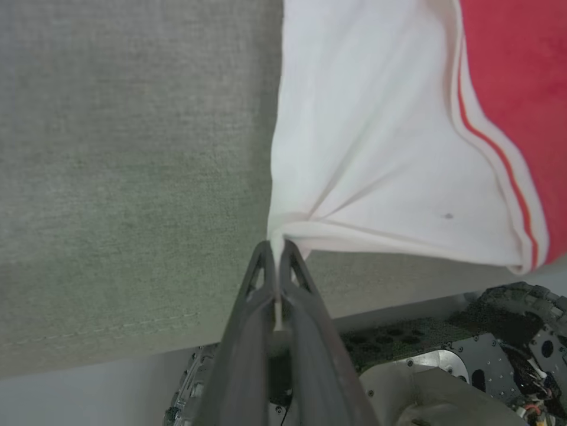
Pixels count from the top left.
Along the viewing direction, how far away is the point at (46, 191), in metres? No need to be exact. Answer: 0.12 metres
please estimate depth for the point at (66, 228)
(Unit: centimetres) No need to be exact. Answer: 12 centimetres
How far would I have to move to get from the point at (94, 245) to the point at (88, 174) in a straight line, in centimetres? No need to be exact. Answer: 3 centimetres
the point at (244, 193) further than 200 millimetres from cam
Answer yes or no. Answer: no
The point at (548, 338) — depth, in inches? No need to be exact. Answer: 15 inches
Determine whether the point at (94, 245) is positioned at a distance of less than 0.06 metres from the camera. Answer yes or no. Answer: no
